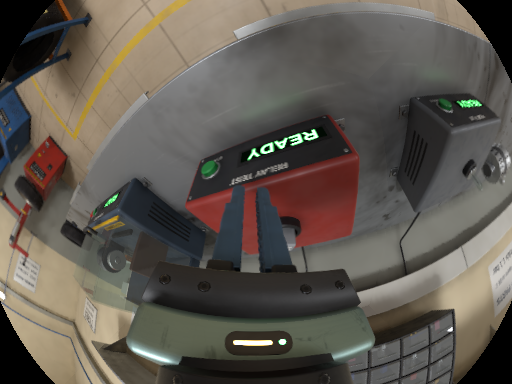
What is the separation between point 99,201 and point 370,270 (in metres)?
1.037

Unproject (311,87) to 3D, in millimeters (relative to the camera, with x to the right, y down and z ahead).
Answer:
(77, -145, 192)

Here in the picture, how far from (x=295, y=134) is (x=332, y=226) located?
166 millimetres

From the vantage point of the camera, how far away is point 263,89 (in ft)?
0.654

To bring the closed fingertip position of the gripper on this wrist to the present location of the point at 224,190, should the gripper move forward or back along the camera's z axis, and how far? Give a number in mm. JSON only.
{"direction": "forward", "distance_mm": 39}

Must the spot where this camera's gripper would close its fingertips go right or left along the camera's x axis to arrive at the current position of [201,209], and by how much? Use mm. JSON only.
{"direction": "left", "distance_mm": 71}

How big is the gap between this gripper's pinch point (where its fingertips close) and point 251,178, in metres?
0.035

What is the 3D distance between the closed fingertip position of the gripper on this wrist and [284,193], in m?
0.049

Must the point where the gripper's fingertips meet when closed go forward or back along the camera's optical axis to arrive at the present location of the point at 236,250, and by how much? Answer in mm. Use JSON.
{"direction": "back", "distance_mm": 84}

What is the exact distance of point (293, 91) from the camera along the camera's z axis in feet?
0.654

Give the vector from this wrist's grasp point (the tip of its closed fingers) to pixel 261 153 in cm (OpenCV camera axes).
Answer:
(1.3, -5.3, 5.0)

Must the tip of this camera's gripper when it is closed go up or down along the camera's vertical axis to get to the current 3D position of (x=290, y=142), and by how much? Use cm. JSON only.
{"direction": "up", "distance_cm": 6.6}

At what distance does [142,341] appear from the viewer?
2.6 cm

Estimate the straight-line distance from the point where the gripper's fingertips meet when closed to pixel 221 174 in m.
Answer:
0.080

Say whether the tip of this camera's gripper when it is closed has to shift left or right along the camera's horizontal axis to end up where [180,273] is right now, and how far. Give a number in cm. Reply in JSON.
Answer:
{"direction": "left", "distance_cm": 2.3}

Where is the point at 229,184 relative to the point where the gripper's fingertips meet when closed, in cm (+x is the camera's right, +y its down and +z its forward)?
(-2.8, -1.1, 4.1)

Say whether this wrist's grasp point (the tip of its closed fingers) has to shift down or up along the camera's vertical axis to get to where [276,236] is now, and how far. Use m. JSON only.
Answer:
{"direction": "down", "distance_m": 0.025}

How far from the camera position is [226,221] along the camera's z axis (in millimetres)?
105

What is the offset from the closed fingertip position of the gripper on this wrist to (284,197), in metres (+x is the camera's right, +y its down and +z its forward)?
(0.041, 0.005, 0.035)

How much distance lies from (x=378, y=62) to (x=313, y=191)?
0.219 meters
